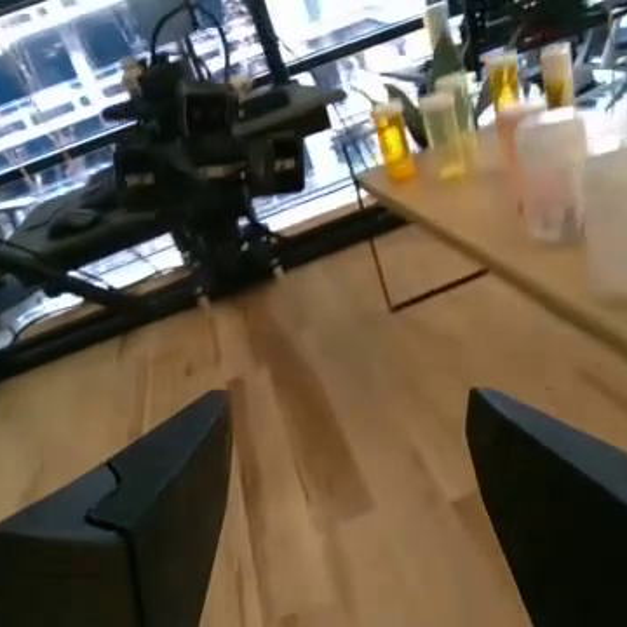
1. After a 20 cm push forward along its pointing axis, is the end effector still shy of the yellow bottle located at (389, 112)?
Yes
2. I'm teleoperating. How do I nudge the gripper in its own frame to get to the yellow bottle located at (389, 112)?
Right: 6.1 cm, up: 4.9 cm, forward: 41.2 cm
